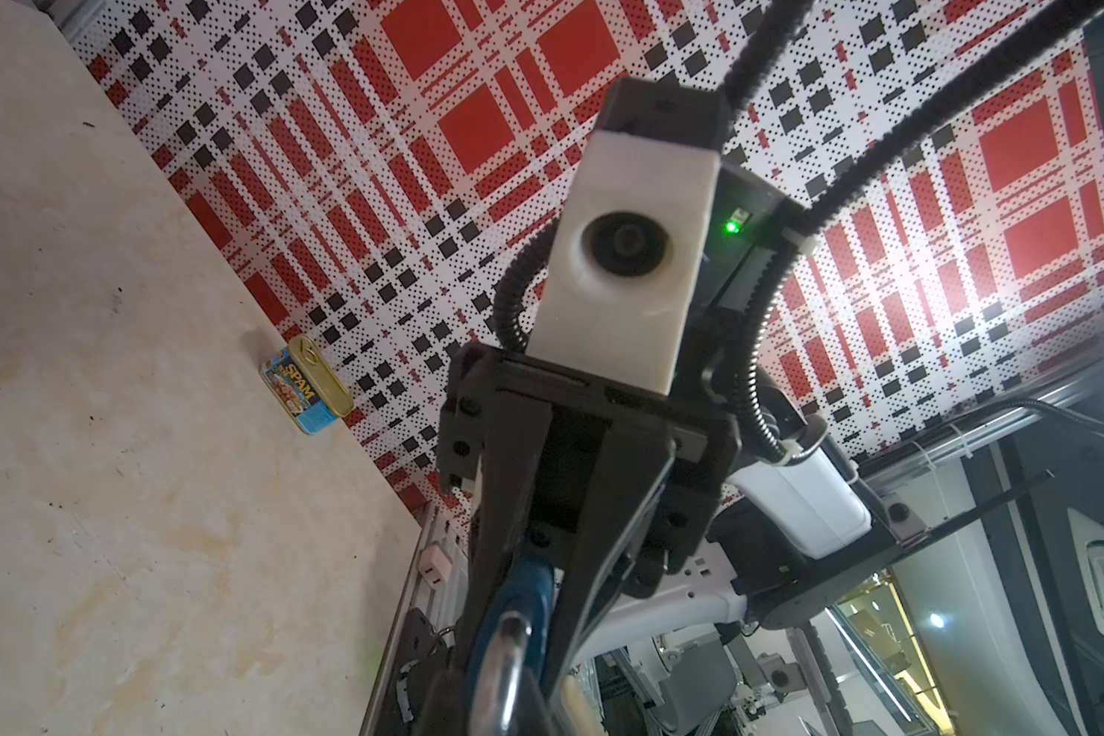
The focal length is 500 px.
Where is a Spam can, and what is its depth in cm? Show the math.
Position in the image: (299, 375)
Edge pixels: (281, 402), (331, 368)
Apparent span = √((331 - 281)² + (402 - 368)²) = 60 px
Actual span ≈ 6.6 cm
Distance from the camera = focal length × actual span / apparent span = 500 × 6.6 / 60 = 55.0 cm
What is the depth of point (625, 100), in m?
0.12
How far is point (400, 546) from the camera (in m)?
0.65
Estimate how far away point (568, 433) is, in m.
0.16
